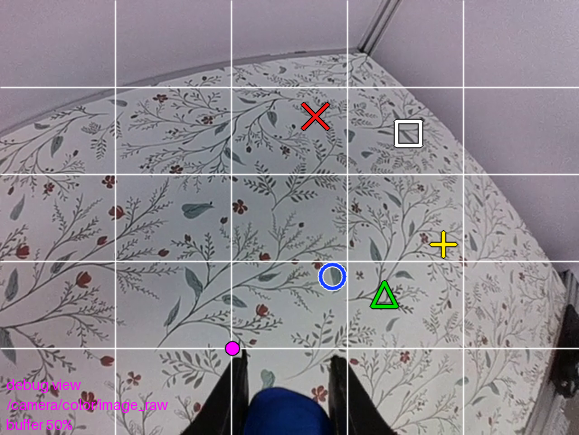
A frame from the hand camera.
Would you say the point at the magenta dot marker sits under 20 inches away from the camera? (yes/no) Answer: Yes.
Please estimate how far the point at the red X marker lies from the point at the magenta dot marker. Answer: Approximately 13.3 inches.
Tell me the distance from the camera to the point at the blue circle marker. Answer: Approximately 12.2 inches.
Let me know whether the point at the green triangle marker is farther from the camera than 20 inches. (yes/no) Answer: No.
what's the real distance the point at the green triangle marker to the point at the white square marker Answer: Approximately 12.3 inches.
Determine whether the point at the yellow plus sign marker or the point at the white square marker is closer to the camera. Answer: The point at the yellow plus sign marker.
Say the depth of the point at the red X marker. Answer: Approximately 17.3 inches.
